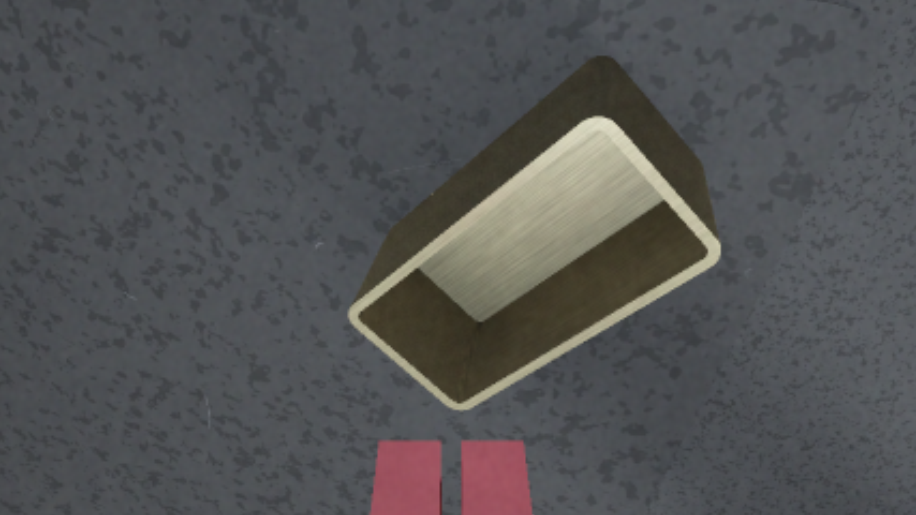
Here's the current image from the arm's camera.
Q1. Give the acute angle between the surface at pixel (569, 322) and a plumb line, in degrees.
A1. 0

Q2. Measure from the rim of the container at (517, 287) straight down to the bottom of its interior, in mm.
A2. 32

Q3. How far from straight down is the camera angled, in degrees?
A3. 34

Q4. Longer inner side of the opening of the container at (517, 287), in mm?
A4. 68

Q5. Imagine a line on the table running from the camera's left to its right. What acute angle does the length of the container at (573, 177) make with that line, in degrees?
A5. 45

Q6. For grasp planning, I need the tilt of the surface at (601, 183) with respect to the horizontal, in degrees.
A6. 0

